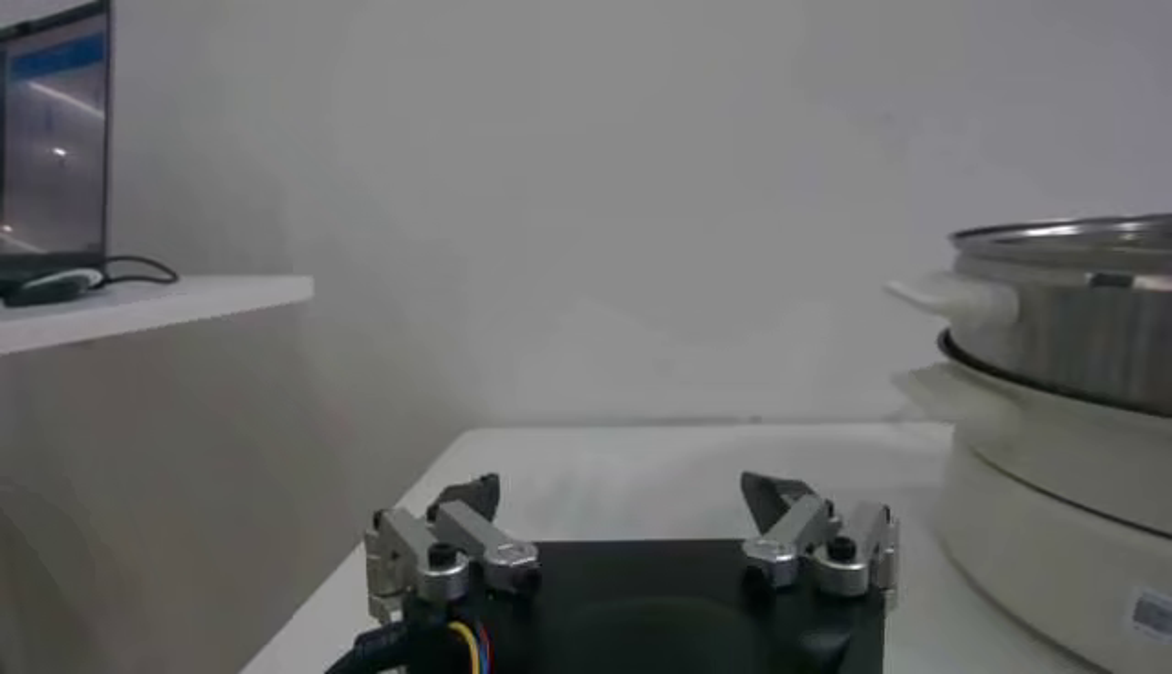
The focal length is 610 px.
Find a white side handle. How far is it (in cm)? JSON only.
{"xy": [971, 301], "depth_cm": 32.2}
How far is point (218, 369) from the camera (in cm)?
79.0
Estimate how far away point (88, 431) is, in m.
0.852
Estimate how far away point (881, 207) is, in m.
0.621
